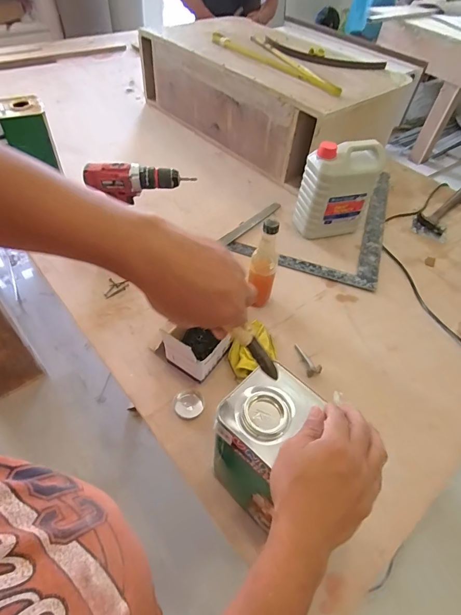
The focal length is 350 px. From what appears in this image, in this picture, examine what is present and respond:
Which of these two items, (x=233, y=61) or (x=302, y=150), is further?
(x=233, y=61)

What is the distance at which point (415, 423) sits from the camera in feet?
2.068

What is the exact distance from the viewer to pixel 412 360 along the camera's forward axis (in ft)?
2.359

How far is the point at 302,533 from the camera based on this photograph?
11.46 inches

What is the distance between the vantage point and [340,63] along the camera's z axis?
1.130 meters

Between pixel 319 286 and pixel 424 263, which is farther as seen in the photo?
pixel 424 263

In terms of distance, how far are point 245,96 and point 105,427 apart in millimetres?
1248

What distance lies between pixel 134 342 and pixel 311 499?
48.7cm

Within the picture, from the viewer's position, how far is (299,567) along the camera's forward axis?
0.278 m

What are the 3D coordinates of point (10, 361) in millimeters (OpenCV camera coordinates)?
(-793, 195, 1265)

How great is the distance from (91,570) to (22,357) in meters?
1.205

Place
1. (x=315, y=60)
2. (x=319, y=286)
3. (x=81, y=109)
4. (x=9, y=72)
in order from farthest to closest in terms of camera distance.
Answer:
(x=9, y=72) → (x=81, y=109) → (x=315, y=60) → (x=319, y=286)

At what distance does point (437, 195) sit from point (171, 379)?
3.396 feet

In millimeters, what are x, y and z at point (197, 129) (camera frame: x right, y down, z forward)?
(-121, -643, 1267)

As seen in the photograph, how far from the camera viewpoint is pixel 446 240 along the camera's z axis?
1010mm

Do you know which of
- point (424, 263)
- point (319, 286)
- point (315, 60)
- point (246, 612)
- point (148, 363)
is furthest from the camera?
point (315, 60)

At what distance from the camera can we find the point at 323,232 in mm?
931

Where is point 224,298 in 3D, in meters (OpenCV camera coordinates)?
(-0.005, -0.007, 0.286)

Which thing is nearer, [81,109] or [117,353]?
[117,353]

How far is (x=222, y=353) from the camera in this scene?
2.238 feet

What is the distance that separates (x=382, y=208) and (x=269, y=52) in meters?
0.653

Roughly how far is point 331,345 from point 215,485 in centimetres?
36.2

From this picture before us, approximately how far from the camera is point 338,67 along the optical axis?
3.707 feet
